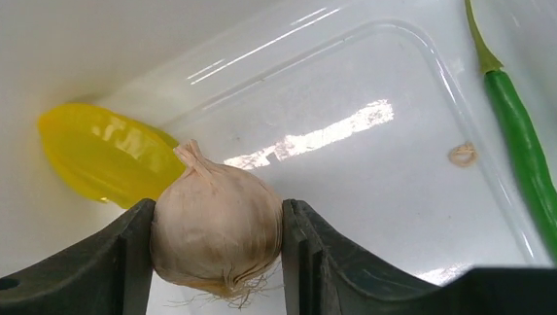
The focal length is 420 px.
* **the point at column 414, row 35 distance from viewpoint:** 25 centimetres
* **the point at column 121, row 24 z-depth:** 20 centimetres
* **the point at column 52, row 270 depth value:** 8 centimetres
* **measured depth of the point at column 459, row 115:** 25 centimetres
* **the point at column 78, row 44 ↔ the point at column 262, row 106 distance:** 11 centimetres
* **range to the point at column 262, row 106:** 26 centimetres
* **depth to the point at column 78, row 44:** 20 centimetres
